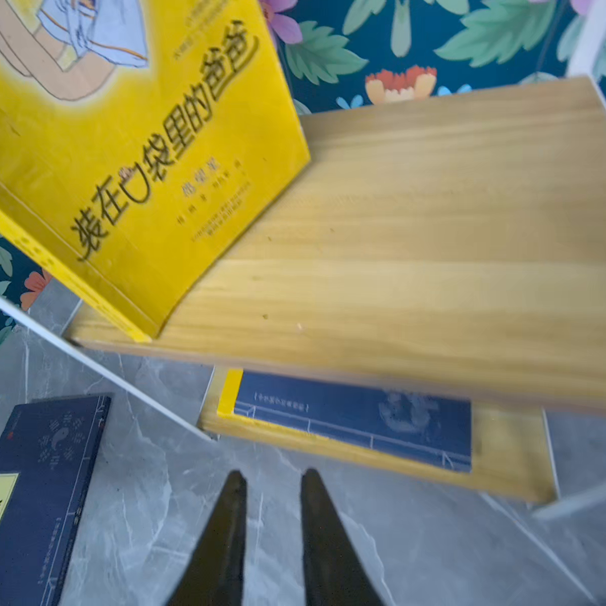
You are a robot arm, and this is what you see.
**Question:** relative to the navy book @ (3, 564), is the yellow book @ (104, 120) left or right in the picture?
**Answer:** right

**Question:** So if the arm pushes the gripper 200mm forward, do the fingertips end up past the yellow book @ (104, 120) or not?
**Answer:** yes

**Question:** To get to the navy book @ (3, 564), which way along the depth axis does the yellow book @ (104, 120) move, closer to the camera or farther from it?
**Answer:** farther

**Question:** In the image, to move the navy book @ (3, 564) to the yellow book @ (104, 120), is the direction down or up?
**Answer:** up

